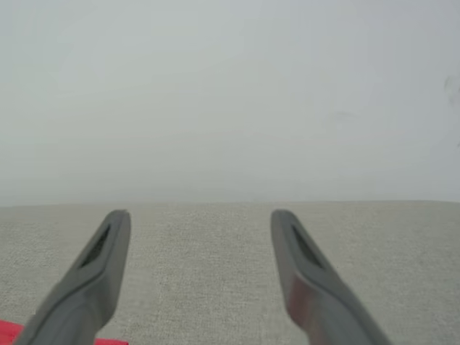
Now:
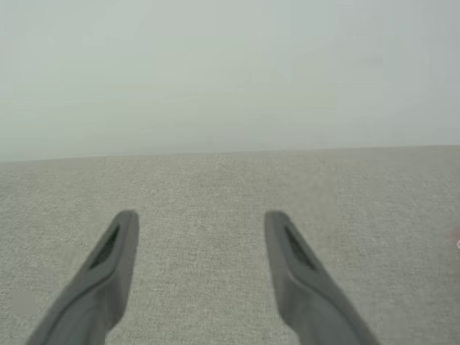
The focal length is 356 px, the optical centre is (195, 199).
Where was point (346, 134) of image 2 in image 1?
[322, 184]
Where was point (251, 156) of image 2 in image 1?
[224, 209]
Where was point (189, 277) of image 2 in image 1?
[148, 341]
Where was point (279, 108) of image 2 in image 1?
[256, 159]
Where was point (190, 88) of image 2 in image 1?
[170, 138]
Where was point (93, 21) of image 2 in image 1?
[78, 75]
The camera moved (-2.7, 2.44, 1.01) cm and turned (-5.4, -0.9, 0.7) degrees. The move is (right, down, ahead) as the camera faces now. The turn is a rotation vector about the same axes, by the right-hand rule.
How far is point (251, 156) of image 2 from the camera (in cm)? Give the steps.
Same point in image 1: (224, 209)
Lens distortion: small
Without the rotation = (224, 209) rotated by (5.4, 0.9, -0.7) degrees = (230, 175)
Parallax in x = 230 - 251 = -21 px
Pixels from centre = 230 - 195 = 35 px
Depth = (focal length * move right - pixels from centre * move ahead) / parallax = (356 * (-2.7) - 35 * 1.01) / (-21) = (-961.2 - 35.35) / (-21) = -996.55 / (-21) = 47.5 cm
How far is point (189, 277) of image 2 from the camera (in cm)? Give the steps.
Same point in image 1: (148, 341)
Lens distortion: small
Without the rotation = (148, 341) rotated by (5.4, 0.9, -0.7) degrees = (157, 304)
Parallax in x = 157 - 189 = -32 px
Pixels from centre = 157 - 195 = -38 px
Depth = (focal length * move right - pixels from centre * move ahead) / parallax = (356 * (-2.7) - (-38) * 1.01) / (-32) = (-961.2 - (-38.38)) / (-32) = -922.82 / (-32) = 28.8 cm
